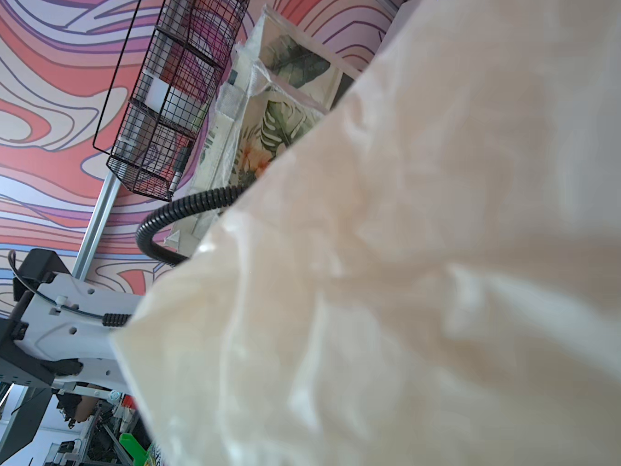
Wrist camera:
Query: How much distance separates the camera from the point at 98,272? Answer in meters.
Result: 0.680m
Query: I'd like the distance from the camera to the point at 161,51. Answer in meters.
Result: 0.561m
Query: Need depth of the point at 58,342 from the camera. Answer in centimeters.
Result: 24.0cm
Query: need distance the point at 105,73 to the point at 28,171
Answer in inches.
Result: 9.6in
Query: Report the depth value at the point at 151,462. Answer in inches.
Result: 29.8in
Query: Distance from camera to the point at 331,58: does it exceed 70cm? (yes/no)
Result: No
